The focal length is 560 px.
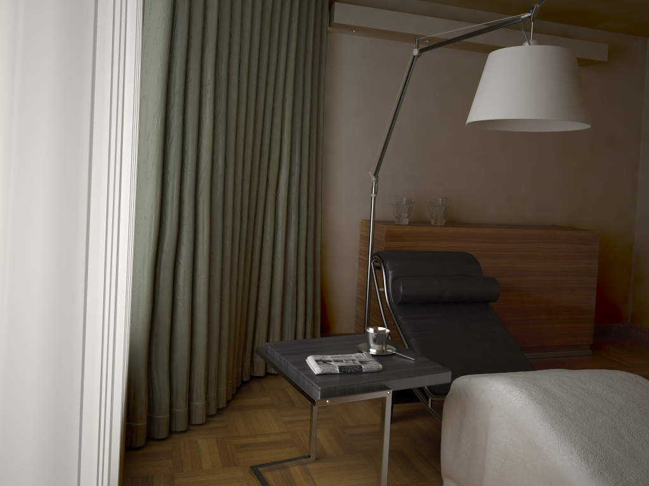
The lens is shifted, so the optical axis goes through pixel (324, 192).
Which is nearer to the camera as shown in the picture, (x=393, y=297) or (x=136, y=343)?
(x=136, y=343)

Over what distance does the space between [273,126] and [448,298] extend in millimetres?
1325

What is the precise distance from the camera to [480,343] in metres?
2.67

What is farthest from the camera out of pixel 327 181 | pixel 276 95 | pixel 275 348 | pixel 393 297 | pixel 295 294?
pixel 327 181

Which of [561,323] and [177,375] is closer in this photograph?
[177,375]

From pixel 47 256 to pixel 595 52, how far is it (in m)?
4.56

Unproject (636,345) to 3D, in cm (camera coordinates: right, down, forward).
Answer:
(243, 119, 435)

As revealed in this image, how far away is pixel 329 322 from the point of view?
3877mm

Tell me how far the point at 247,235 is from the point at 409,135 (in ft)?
5.15

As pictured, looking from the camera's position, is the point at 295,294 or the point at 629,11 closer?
the point at 295,294

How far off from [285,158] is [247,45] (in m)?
0.71

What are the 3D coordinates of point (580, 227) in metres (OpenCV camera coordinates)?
(2.06, 0.28, 4.49)

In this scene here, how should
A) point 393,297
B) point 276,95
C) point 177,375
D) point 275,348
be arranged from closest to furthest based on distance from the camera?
point 275,348 → point 177,375 → point 393,297 → point 276,95

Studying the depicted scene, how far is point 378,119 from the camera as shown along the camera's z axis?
3928mm

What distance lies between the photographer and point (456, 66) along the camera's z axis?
4097mm

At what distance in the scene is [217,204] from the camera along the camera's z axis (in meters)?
2.64

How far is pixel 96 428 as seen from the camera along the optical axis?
1.66 feet

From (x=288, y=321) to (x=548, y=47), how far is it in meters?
2.12

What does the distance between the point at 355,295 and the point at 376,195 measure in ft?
3.40

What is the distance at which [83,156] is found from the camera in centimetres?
34

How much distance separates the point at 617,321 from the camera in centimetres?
465

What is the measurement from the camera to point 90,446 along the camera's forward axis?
1.65 ft

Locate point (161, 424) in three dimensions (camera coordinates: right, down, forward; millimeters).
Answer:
(-695, 992, 2395)
